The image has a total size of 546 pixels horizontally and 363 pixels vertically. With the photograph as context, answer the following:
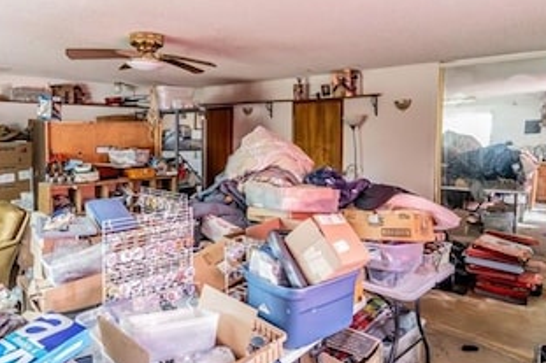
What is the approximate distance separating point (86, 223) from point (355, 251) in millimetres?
1339

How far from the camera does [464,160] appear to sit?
428 cm

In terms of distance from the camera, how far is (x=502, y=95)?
4.01 metres

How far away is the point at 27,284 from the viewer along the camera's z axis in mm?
2054

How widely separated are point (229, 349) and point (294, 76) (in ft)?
13.9

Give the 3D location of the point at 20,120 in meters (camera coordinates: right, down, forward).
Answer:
(-3.50, -0.86, 4.79)

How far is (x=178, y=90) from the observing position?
4128 millimetres

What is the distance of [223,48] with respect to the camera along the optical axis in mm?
3147

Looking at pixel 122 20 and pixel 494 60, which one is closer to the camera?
pixel 122 20

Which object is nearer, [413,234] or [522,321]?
[413,234]

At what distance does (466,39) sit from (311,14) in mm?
1525

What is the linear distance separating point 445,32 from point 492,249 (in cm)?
214

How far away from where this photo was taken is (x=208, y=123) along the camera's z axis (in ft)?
19.4

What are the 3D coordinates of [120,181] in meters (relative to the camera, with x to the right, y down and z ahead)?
(-1.60, -0.03, 3.81)

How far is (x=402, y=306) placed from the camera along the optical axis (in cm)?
293

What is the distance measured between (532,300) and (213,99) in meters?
4.60

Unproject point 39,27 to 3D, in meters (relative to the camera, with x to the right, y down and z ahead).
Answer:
(-1.65, -1.08, 2.37)

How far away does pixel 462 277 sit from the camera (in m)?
4.16

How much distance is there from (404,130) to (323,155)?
102cm

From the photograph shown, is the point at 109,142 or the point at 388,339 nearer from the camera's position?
the point at 388,339

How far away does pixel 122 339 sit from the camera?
102 centimetres

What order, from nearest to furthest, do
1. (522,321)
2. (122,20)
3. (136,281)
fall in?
(136,281), (122,20), (522,321)

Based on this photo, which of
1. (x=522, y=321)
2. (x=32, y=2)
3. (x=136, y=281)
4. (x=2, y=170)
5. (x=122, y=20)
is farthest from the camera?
(x=2, y=170)
